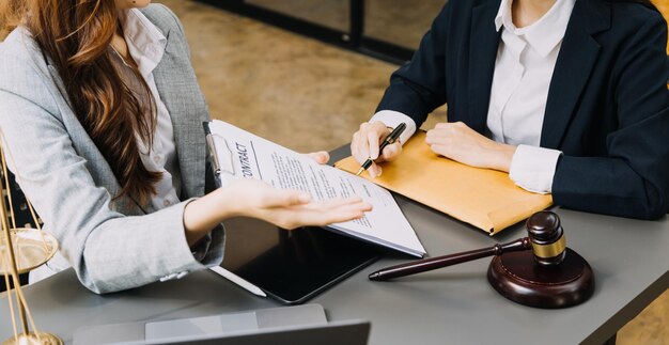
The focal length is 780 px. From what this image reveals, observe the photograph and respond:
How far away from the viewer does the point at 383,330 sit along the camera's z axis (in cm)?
111

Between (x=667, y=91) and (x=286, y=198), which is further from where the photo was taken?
(x=667, y=91)

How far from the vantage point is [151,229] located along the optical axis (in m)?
1.17

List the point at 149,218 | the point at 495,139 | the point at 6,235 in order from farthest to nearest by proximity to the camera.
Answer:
the point at 495,139, the point at 149,218, the point at 6,235

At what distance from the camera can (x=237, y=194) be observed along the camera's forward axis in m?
1.12

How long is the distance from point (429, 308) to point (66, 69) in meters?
0.72

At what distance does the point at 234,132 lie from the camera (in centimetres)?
137

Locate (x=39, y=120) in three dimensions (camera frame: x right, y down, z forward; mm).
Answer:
(-472, -84, 1249)

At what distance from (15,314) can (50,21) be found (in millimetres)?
479

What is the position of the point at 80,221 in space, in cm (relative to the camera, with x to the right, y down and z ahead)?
(-39, 8, 120)

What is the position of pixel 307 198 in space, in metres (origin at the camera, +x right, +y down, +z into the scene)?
(-0.04, 0.04, 1.10)

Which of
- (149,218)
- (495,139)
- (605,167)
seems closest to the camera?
(149,218)

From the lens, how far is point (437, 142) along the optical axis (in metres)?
1.57

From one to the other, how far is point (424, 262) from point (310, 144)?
7.77ft

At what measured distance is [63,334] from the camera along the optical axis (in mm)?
1123

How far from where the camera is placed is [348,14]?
4.63 m

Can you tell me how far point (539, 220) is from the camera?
118 centimetres

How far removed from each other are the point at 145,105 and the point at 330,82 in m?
2.76

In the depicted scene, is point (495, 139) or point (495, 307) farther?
point (495, 139)

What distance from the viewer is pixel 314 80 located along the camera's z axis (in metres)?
4.22

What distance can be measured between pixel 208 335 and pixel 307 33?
419 centimetres

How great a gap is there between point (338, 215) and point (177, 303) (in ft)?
0.96

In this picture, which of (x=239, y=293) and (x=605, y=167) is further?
(x=605, y=167)
